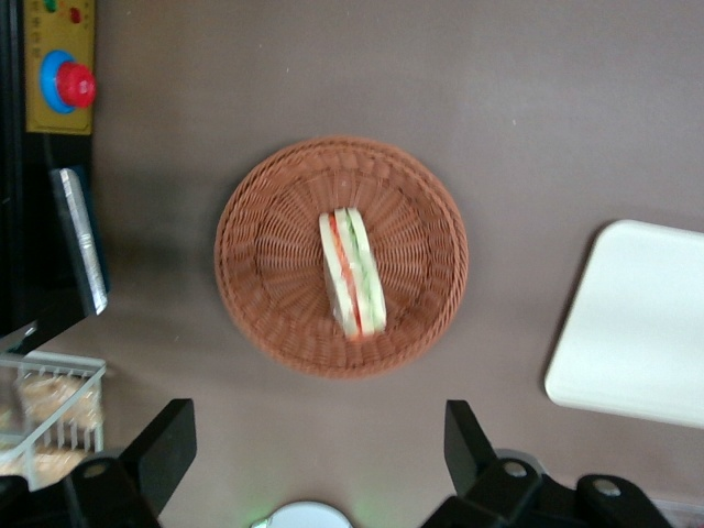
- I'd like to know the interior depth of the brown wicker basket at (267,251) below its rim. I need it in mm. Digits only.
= 44
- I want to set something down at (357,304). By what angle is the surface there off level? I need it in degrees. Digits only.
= 42
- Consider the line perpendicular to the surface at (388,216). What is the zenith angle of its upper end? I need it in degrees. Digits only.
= 3
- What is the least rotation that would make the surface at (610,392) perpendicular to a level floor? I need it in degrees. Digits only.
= 89
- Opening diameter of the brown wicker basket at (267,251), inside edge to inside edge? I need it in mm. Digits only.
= 273
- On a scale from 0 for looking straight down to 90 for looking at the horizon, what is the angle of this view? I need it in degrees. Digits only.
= 17
